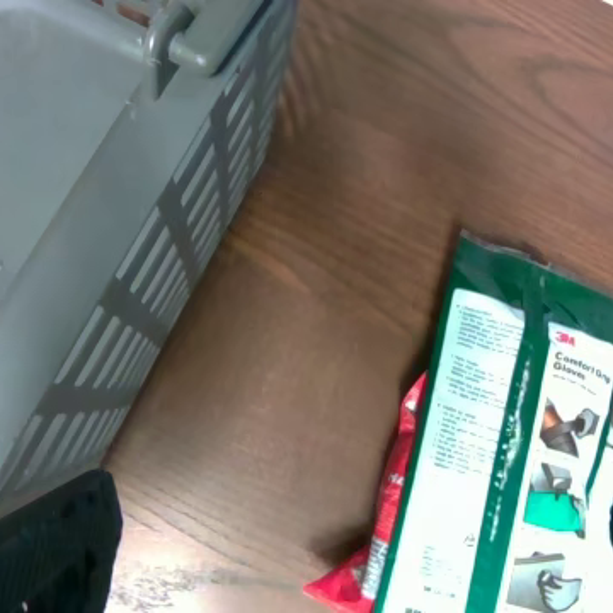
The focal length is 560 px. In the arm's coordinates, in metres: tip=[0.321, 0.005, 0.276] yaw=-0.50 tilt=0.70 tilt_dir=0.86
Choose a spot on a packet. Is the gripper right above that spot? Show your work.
Packet: pixel (487, 550)
Spot straight below the gripper: (283, 451)
Offset right in the picture: about 0.121 m
Offset up in the picture: about -0.056 m
Picture right, in the arm's axes = (cos(yaw), sin(yaw)) = (cos(-0.50), sin(-0.50)) = (0.878, -0.479)
Picture up, in the arm's axes = (-sin(yaw), cos(yaw)) = (0.479, 0.878)
Move = offset right * picture right + offset up * picture up = 0.121 * (0.878, -0.479) + (-0.056) * (0.479, 0.878) = (0.079, -0.107) m
New position = tip + move = (0.321, 0.005) + (0.079, -0.107) = (0.400, -0.102) m
Distance to move = sqrt(0.079^2 + (-0.107)^2) = 0.133 m
Lined up (within 0.02 m)? 0.133 >= 0.02, so no
